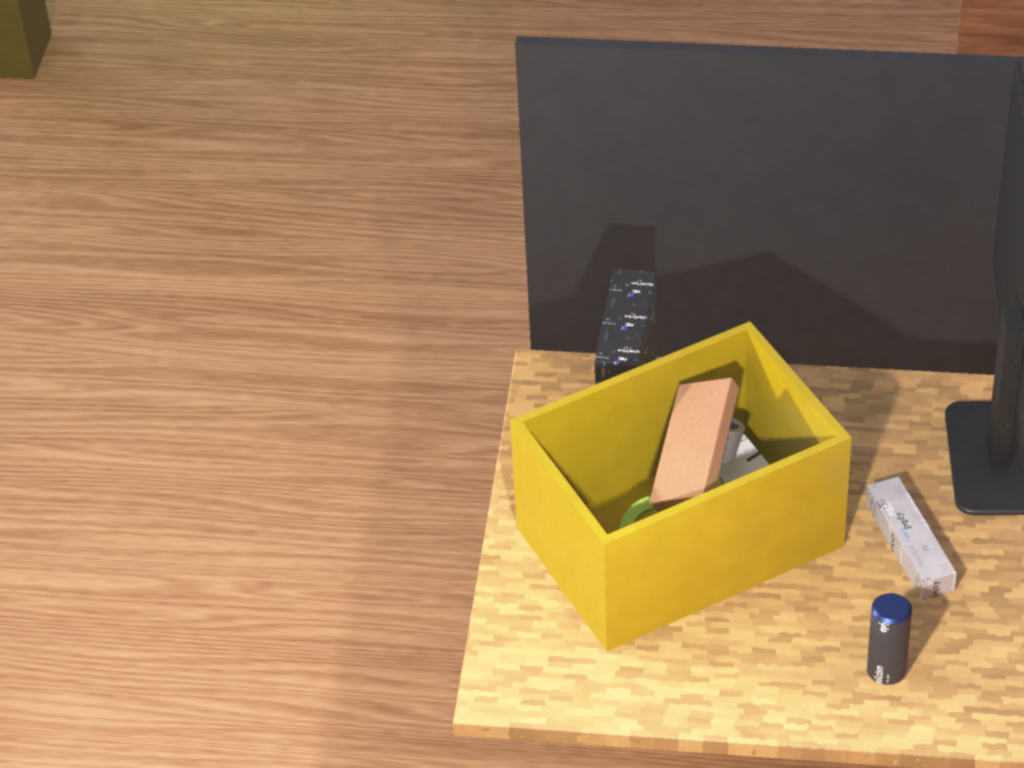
**Question:** Camera distance of the box at (694, 442)? Roughly is fine. Tell me briefly.
**Answer:** 3.7 metres from the camera.

**Question:** What distance separates the can at (889, 638) from point (594, 439)? Roughly is fine. Tell me briefly.
**Answer:** Estimated: 0.5 metres.

**Question:** At what distance from the camera does the can at (889, 638) appear? Roughly is fine. Tell me briefly.
**Answer:** 3.6 metres.

**Question:** Need the farther of point (982, 474) and point (643, 8) from the camera. Answer in a sentence.
**Answer:** The more distant is point (643, 8).

**Question:** I need the actual distance from point (1016, 67) to the box at (694, 442), not the on-screen one. Roughly is fine. Tell me briefly.
**Answer:** Roughly 0.7 metres.

**Question:** Work out how far point (594, 439) is from the camera's viewpoint. Roughly is fine. Tell me briefly.
**Answer:** About 3.8 metres.

